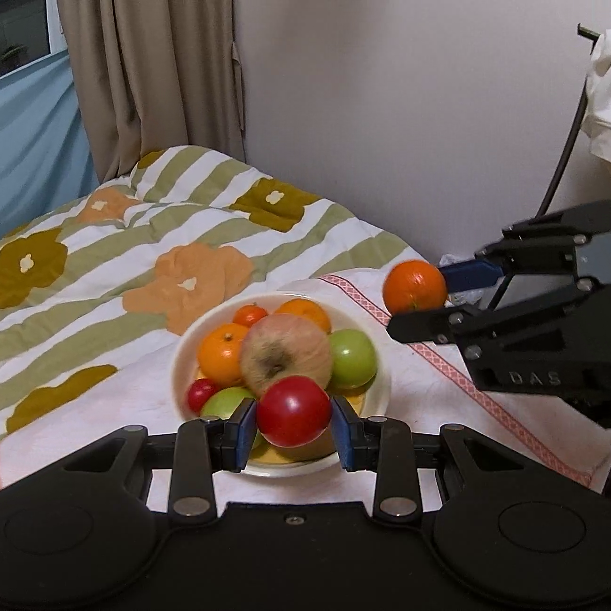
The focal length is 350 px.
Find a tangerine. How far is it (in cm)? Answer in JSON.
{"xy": [219, 351], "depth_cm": 29.4}
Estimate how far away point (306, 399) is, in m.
0.14
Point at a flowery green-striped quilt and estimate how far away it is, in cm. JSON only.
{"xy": [31, 319], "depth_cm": 60.5}
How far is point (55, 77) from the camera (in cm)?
79.9
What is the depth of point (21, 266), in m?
0.68
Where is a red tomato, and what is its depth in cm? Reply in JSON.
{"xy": [294, 410], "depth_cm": 13.8}
